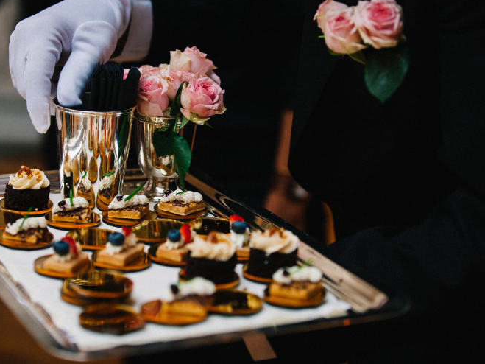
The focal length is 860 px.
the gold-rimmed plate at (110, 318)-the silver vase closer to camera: The gold-rimmed plate.
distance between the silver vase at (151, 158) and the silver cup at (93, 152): 7.7cm.
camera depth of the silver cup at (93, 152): 88.1cm.
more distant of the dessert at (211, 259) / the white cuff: The white cuff.
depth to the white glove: 93.8cm.
